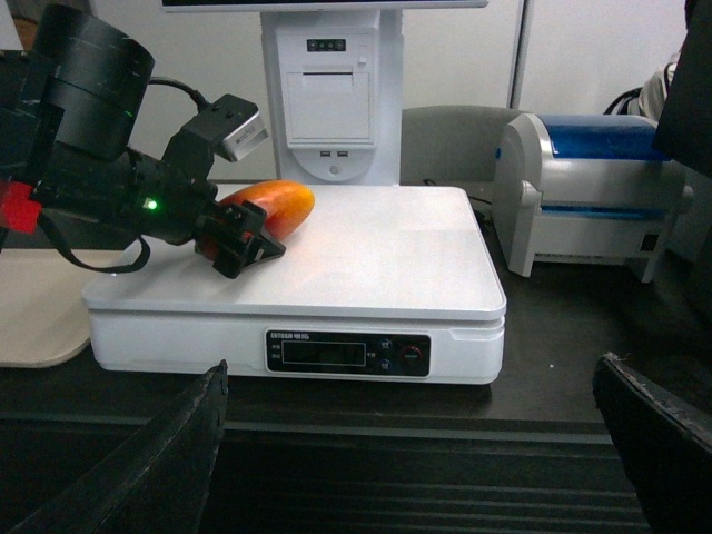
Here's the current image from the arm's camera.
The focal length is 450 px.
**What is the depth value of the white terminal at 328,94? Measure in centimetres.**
About 57.9 cm from the camera.

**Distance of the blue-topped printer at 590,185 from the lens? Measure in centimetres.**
Somewhere near 49.7 cm.

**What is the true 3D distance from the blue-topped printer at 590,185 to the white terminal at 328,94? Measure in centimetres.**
~33.6 cm

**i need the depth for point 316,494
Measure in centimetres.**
Looks like 42.5 cm.

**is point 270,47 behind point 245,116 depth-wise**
yes

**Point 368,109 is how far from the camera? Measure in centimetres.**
58.7 cm from the camera.

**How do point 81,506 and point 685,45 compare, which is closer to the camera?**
Going with point 81,506.

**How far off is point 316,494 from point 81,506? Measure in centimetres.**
It's about 40.1 cm.

